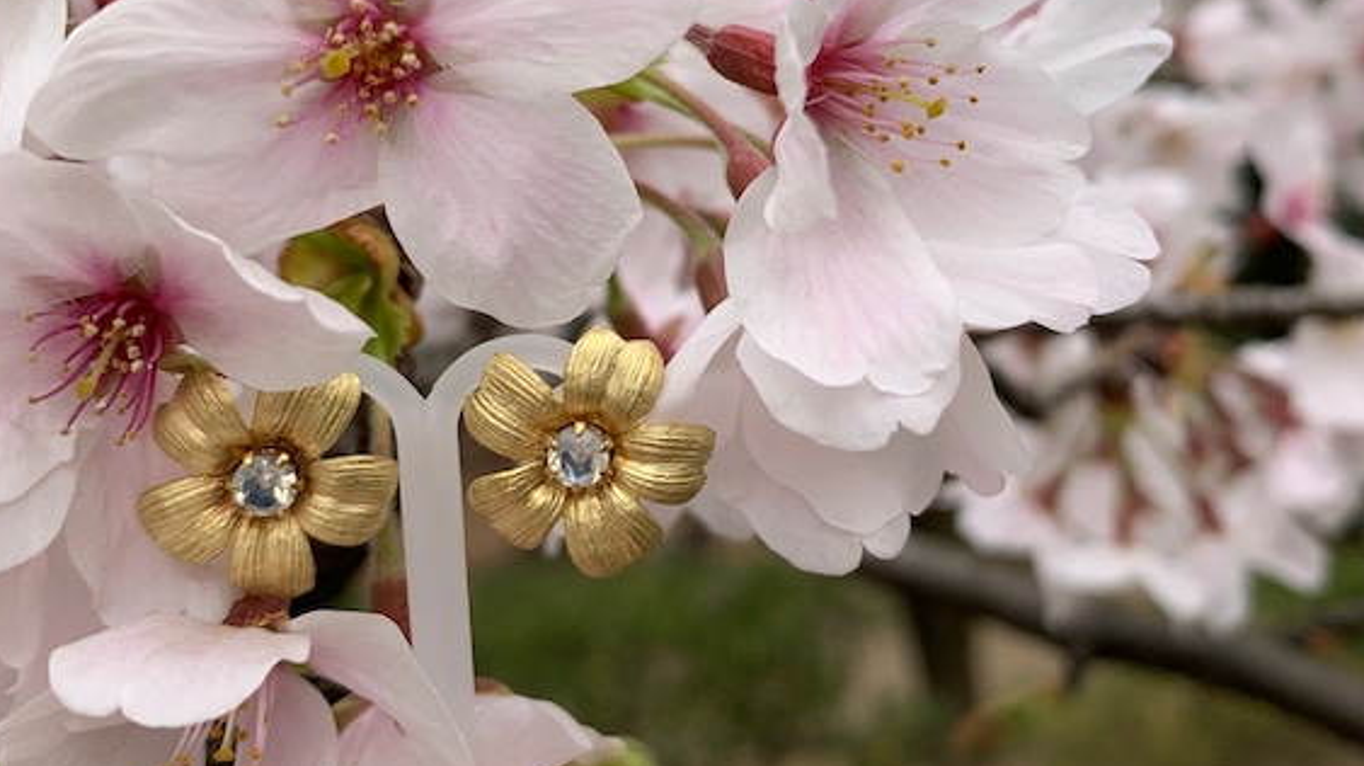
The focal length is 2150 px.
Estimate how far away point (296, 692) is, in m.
0.14
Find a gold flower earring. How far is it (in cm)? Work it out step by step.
Location: (265, 481)
Opposite edges: (144, 493), (393, 490)
Size in the image = √((393 − 144)² + (493 − 490)²) = 249 px
True size ≈ 1.6 cm
Distance = focal length × true size / size in the image = 2150 × 1.6 / 249 = 13.8 cm
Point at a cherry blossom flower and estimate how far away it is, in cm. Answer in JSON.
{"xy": [388, 35], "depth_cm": 14.0}
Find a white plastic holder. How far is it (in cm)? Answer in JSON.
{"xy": [444, 505], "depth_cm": 14.2}
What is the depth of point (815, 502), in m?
0.14
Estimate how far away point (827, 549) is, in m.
0.14
